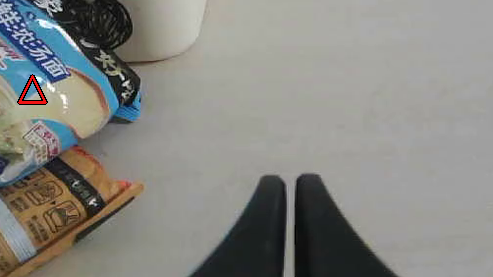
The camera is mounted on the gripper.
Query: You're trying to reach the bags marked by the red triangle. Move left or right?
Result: left
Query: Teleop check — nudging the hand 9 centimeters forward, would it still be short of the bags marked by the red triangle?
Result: yes
